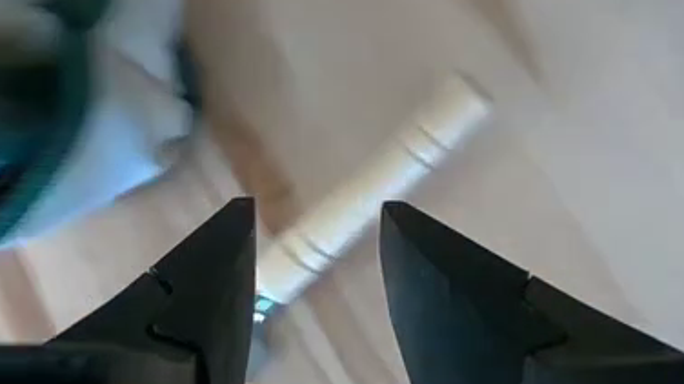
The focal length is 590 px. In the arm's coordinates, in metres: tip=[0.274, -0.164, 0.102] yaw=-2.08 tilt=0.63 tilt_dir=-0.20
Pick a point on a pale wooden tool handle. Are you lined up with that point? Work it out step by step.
Pale wooden tool handle: pixel (319, 237)
Going straight down, the gripper lands at: (357, 256)
Offset right in the picture ≈ -0.011 m
Offset up in the picture ≈ 0.005 m
Picture right, in the arm's axes = (cos(yaw), sin(yaw)) = (cos(-2.08), sin(-2.08)) = (-0.487, -0.873)
Picture up, in the arm's axes = (-sin(yaw), cos(yaw)) = (0.873, -0.487)
Move = offset right × picture right + offset up × picture up = -0.011 × (-0.487, -0.873) + 0.005 × (0.873, -0.487) = (0.010, 0.007) m
Goal = tip + move = (0.274, -0.164) + (0.010, 0.007) = (0.284, -0.157) m
Distance to move = √(0.010² + 0.007²) = 0.012 m
Lined up (within 0.02 m)? 0.012 < 0.02, so yes
